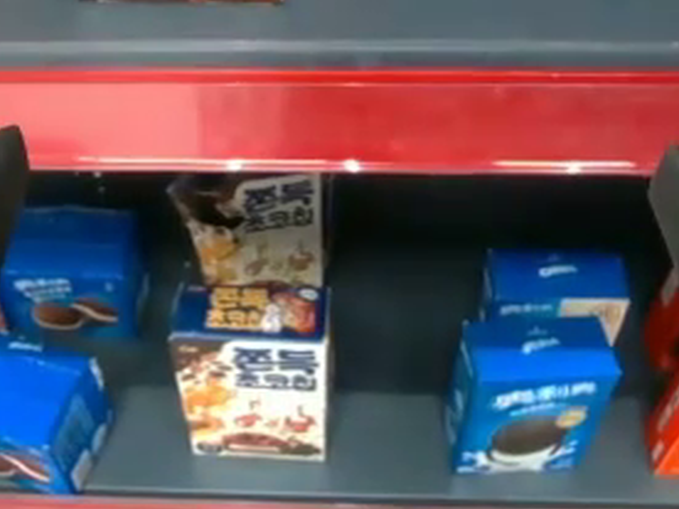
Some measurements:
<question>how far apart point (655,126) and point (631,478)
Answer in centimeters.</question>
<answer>My estimate is 43.0 cm.</answer>
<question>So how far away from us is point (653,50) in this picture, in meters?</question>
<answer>About 0.320 m from the camera.</answer>
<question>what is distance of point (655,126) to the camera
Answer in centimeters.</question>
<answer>About 32.3 cm from the camera.</answer>
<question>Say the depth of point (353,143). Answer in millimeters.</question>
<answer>About 318 mm from the camera.</answer>
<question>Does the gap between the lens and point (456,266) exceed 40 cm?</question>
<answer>yes</answer>
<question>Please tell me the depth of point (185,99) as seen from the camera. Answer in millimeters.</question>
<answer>Close to 310 mm.</answer>
